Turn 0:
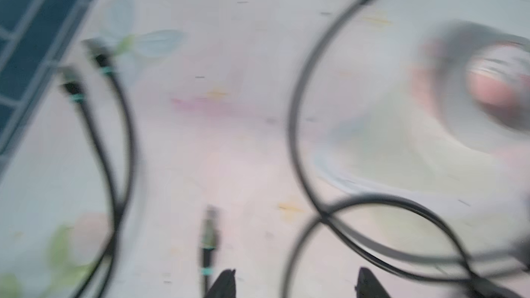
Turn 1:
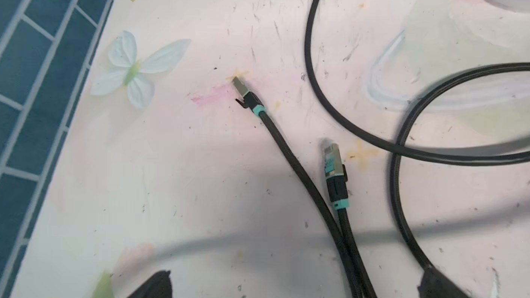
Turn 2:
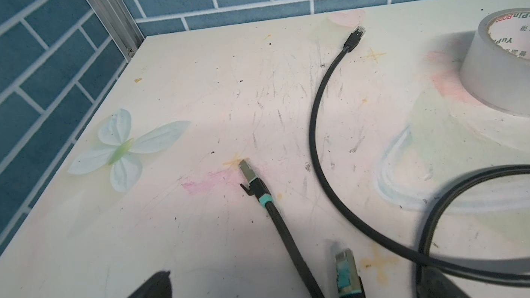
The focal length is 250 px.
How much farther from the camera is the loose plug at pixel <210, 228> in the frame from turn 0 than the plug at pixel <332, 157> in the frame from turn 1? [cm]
5.3
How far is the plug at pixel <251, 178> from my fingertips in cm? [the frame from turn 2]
12.6
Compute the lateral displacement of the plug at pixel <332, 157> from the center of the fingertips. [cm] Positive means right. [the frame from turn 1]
3.0
